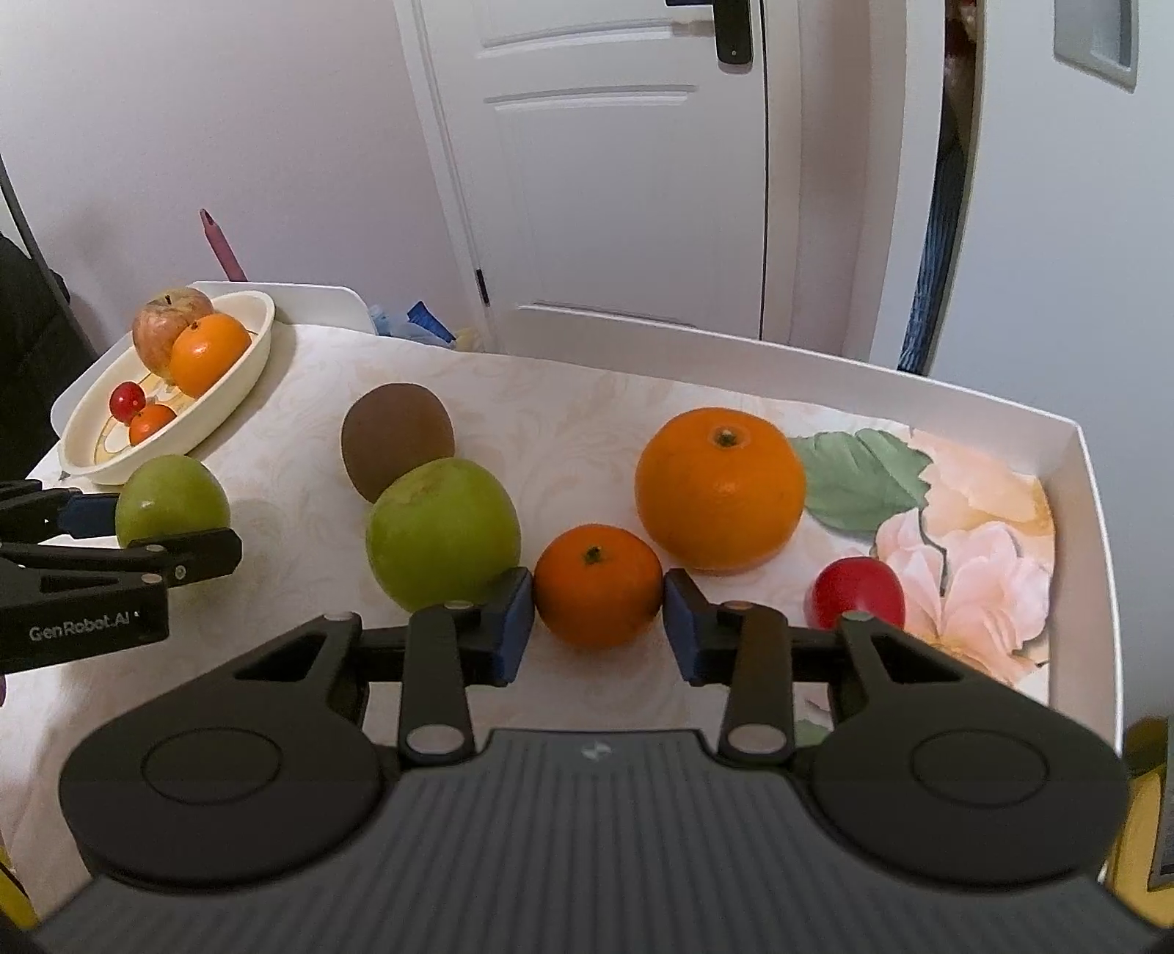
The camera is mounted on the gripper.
Query: Is the large orange at column 719, row 475 small enough across to fit a 8 cm opening? Yes or no?
Result: Yes
Query: How far apart, point to point, are the large orange at column 719, row 475 and the tangerine at column 596, row 577? Tell me briefly.
Result: ~5.4 cm
Query: I want to know how far the brown kiwi at column 397, row 428 is from the red tomato at column 866, row 584. Tell me briefly.
Result: roughly 18.0 cm
Query: I'm trying to tell which is farther from the camera, the brown kiwi or the red tomato at column 866, row 584. Tell me briefly.
Result: It's the brown kiwi.
